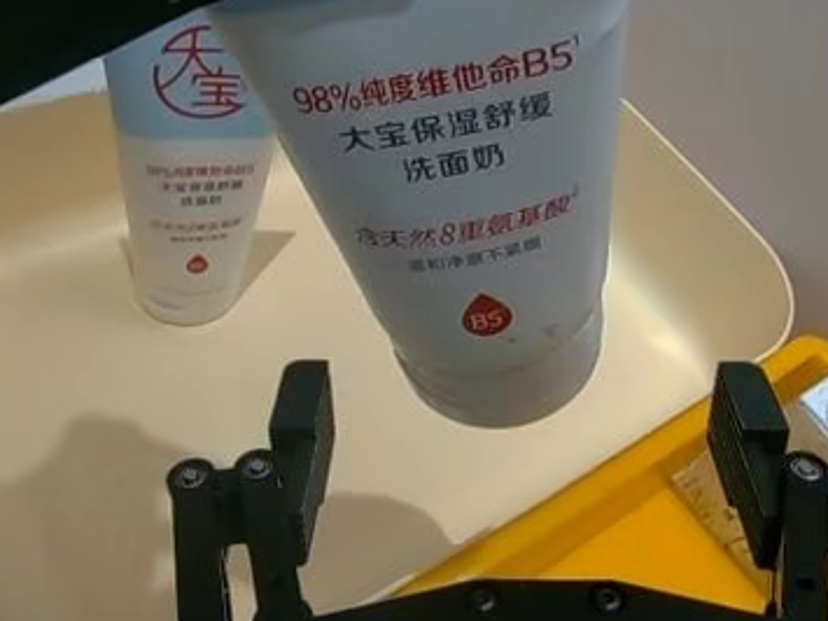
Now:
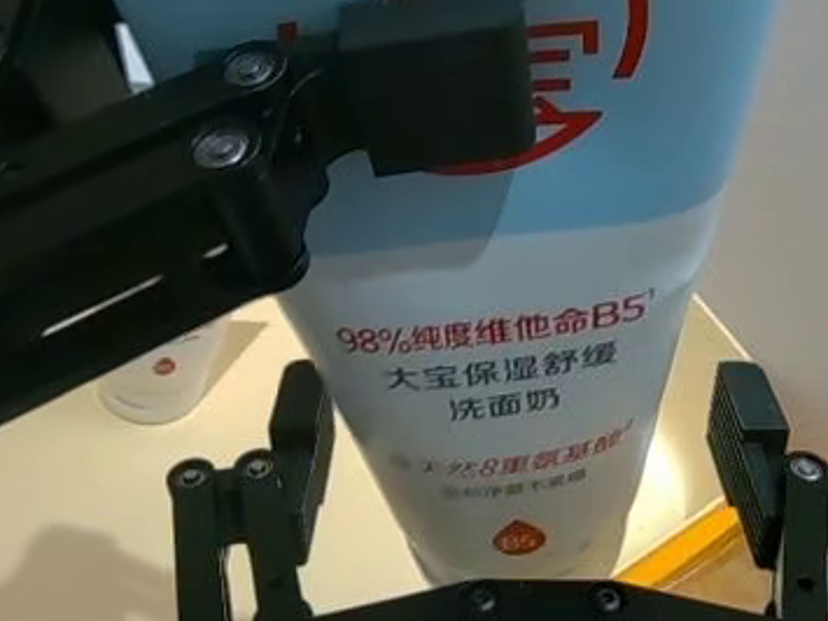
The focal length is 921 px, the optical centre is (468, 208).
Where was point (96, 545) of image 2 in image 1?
[130, 430]
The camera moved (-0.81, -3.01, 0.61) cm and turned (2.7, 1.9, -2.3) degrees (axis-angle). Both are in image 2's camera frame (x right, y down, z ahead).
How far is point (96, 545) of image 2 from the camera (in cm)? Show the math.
Same point in image 1: (130, 430)
Lens distortion: small
Corrected for the turn = (130, 430) rotated by (-2.7, -1.9, 2.3) degrees = (81, 465)
Disparity in y = 465 - 545 = -80 px
Pixels from centre = 465 - 208 = 257 px
Depth = (focal length * move down - pixels from centre * move ahead) / disparity = (921 * (-3.01) - 257 * 0.61) / (-80) = (-2772.21 - 156.77) / (-80) = -2928.98 / (-80) = 36.6 cm
